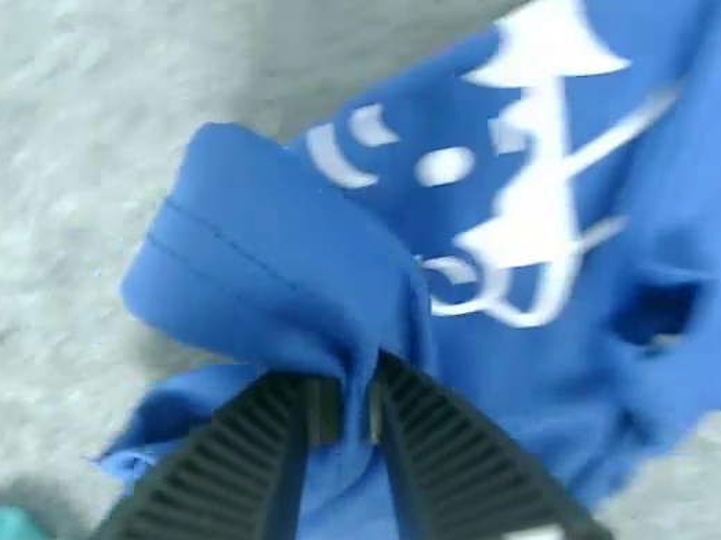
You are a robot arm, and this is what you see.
> At what distance from the camera does the blue shirt near column 539, row 270 appear? (Unit: cm)
roughly 13.9 cm
> Estimate the real-world distance between the blue shirt near column 539, row 270 and the surface at column 544, row 104. (Unit: cm)
roughly 3.6 cm
> Tell me the depth offset from the surface at column 147, row 537 to the surface at column 544, row 104. (Unit: cm)
roughly 4.5 cm
> Guess how far the surface at column 159, row 279 is from the lens. (Unit: cm)
roughly 11.5 cm
> From where this photo was taken, how far away is the surface at column 254, row 252? (Unit: cm)
roughly 11.4 cm
